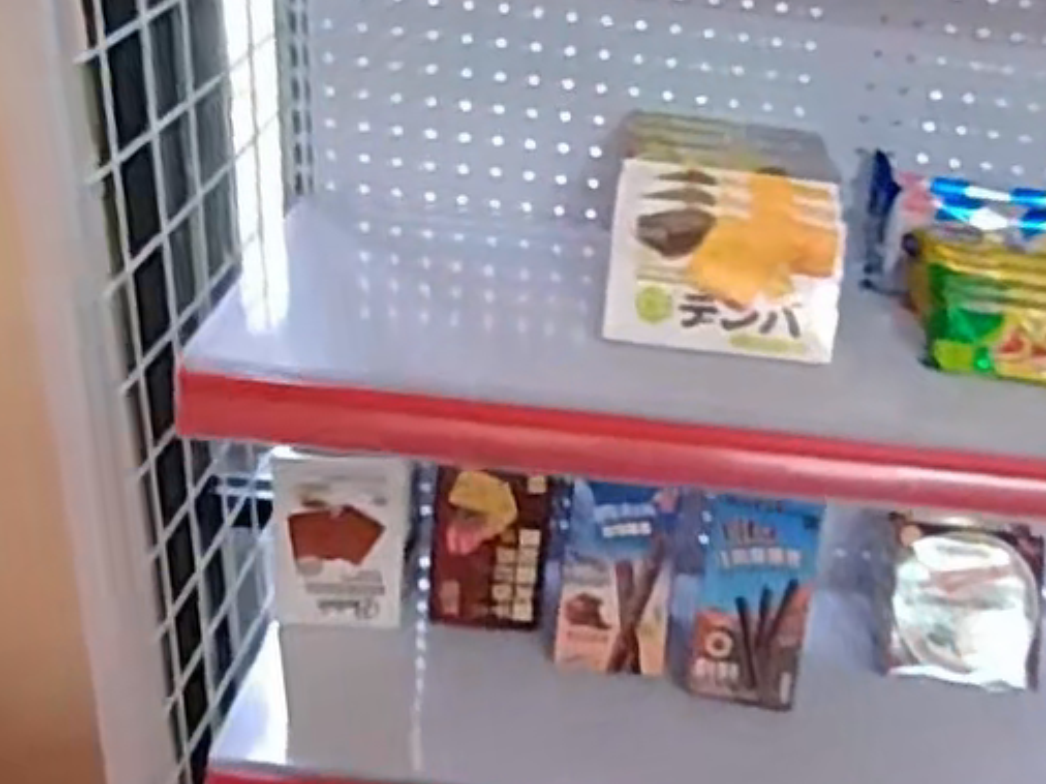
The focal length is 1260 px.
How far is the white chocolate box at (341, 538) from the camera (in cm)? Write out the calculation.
Edge pixels: (341, 455), (341, 625)
Actual size ≈ 12.8 cm
Apparent size = 625 - 455 = 170 px
Depth = focal length · actual size / apparent size = 1260 · 12.8 / 170 = 94.9 cm
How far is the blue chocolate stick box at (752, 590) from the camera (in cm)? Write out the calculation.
Edge pixels: (766, 499), (731, 703)
Actual size ≈ 15.9 cm
Apparent size = √((766 - 731)² + (703 - 499)²) = 207 px
Depth = focal length · actual size / apparent size = 1260 · 15.9 / 207 = 96.8 cm
